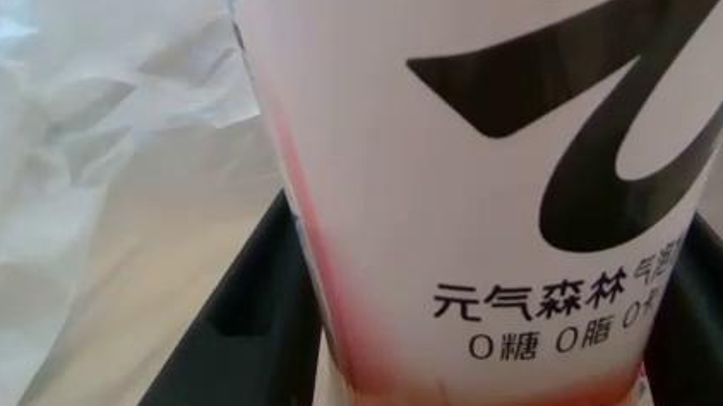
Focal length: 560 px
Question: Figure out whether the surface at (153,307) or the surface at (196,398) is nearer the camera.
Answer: The surface at (196,398)

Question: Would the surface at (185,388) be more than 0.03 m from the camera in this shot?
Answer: Yes

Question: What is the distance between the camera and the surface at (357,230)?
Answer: Approximately 0.065 m

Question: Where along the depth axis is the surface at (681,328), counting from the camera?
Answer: Approximately 0.079 m

